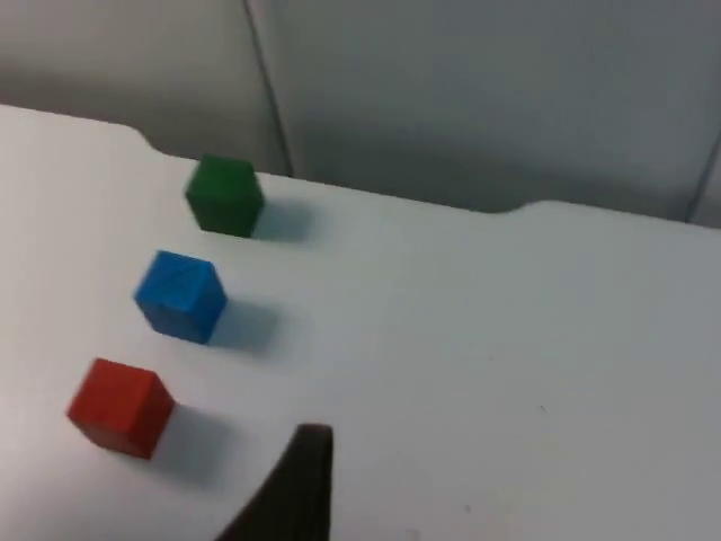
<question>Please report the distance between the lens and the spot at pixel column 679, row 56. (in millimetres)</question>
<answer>529 millimetres.</answer>
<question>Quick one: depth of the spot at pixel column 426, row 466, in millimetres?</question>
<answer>506 millimetres.</answer>
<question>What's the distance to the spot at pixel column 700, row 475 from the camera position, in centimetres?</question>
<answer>49.1 centimetres.</answer>
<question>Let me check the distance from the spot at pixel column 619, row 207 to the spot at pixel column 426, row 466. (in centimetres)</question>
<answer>33.6 centimetres.</answer>
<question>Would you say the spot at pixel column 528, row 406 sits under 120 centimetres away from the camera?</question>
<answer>Yes.</answer>
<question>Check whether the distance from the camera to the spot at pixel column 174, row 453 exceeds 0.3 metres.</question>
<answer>Yes.</answer>
